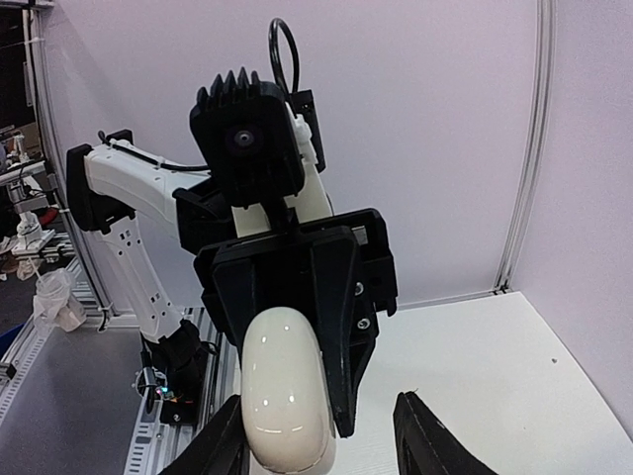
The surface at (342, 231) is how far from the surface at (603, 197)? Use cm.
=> approx. 60 centimetres
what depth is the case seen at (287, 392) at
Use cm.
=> approx. 8 centimetres
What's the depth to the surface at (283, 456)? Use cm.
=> approx. 7 centimetres
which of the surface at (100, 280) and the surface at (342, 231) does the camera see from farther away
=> the surface at (100, 280)
